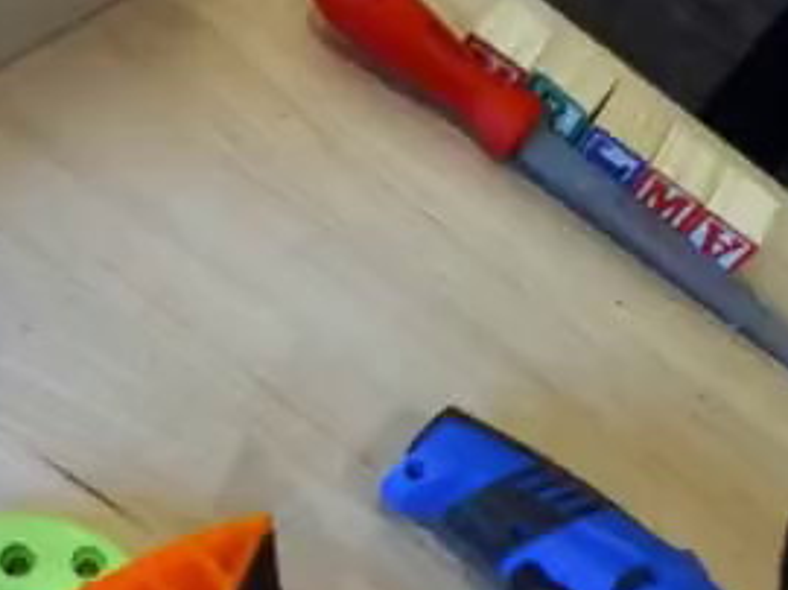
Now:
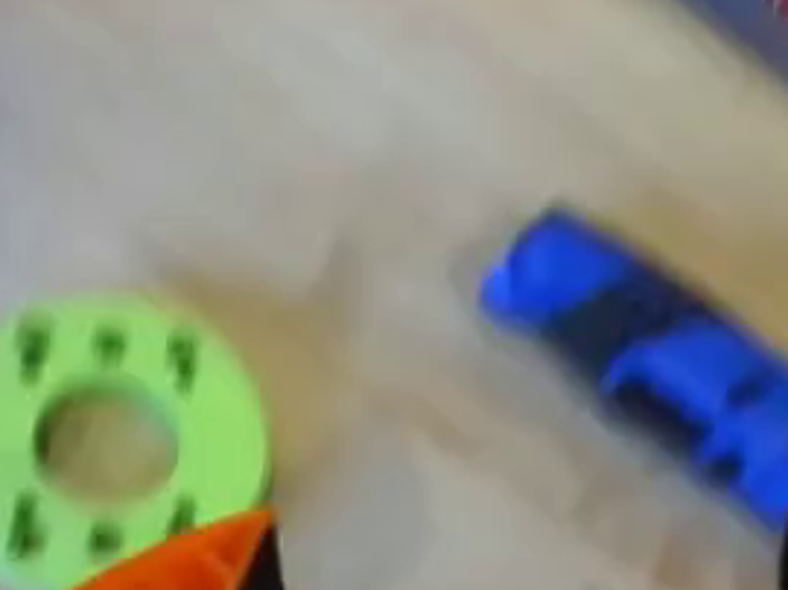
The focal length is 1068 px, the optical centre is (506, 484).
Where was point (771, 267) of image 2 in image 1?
[655, 458]
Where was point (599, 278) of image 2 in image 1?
[493, 471]
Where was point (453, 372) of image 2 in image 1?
[356, 571]
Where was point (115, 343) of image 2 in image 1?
[22, 560]
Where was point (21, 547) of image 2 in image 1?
out of view
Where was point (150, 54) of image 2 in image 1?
[62, 285]
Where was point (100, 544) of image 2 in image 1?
out of view
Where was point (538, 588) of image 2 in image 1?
out of view
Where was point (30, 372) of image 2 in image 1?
out of view
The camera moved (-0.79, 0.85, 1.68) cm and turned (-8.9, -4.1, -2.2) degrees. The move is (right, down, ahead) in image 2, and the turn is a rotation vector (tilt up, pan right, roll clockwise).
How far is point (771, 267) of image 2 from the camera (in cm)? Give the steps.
In image 1: (655, 458)
Lens distortion: small
Corrected for the turn = (655, 458) rotated by (8.9, 4.1, 2.2) degrees = (741, 296)
Shift in x = 741 - 771 = -30 px
Pixels from centre = 741 - 506 = 235 px
Depth = (focal length · move right - pixels from centre · move ahead) / shift = (1068 · (-0.79) - 235 · 1.68) / (-30) = (-843.72 - 394.8) / (-30) = -1238.52 / (-30) = 41.3 cm
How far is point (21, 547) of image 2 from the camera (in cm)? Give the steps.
In image 1: out of view, so can't triangulate
Depth by eye ≈ 28.3 cm
